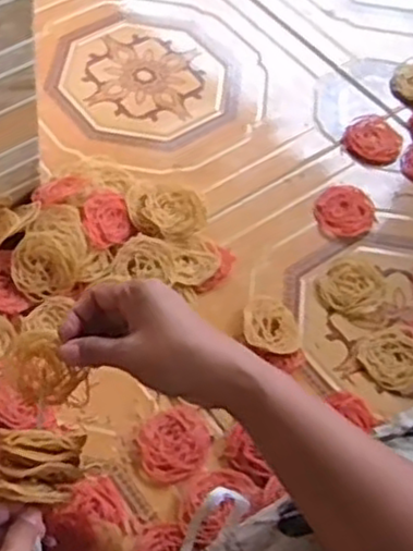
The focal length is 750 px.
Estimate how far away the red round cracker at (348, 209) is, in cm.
76.7
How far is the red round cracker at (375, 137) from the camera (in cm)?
81.8
